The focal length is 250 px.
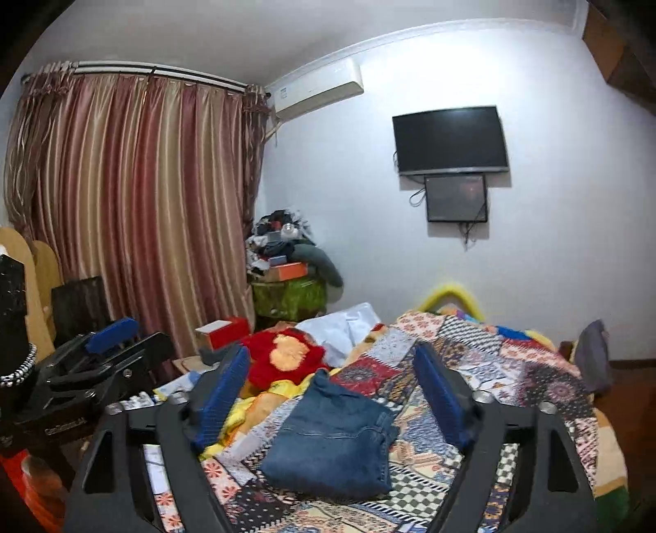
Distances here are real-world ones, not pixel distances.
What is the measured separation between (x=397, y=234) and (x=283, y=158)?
1.303m

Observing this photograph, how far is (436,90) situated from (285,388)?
6.326 ft

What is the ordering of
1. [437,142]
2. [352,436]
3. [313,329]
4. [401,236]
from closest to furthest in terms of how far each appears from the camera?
[352,436] < [313,329] < [437,142] < [401,236]

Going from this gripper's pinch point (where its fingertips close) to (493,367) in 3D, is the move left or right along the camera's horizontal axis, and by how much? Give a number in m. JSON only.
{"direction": "right", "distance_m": 0.455}

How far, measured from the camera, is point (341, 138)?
70.74 inches

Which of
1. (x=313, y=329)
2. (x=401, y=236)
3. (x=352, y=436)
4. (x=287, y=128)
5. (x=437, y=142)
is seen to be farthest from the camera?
(x=287, y=128)

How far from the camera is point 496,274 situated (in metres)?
1.377

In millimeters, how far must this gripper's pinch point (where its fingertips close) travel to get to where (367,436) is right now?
353

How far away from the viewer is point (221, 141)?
182.4cm

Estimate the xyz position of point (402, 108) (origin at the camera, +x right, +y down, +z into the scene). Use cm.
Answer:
(51.9, -119.8, 146.2)

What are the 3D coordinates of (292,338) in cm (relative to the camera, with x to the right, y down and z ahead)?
(-13.3, 22.2, 87.3)

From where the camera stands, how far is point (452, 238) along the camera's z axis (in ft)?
4.956

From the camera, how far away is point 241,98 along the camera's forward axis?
76.08 inches

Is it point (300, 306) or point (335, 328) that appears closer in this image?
point (335, 328)

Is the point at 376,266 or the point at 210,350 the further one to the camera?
the point at 376,266

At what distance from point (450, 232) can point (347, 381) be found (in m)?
1.263

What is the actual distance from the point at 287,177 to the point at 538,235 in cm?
208.3

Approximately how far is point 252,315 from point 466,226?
5.688ft

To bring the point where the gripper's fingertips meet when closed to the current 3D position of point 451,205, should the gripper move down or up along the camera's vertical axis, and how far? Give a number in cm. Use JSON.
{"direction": "up", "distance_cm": 47.8}

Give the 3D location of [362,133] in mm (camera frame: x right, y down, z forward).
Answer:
(245, -1084, 1687)

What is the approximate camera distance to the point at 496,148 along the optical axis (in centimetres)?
114.7

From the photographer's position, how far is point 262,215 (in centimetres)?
236.5

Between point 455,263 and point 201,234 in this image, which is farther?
point 201,234

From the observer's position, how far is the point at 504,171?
119.9 centimetres

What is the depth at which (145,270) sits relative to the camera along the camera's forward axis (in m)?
1.380

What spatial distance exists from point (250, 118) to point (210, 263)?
4.699 feet

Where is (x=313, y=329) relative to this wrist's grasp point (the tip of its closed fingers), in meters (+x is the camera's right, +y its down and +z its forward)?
(-0.075, 0.199, 0.955)
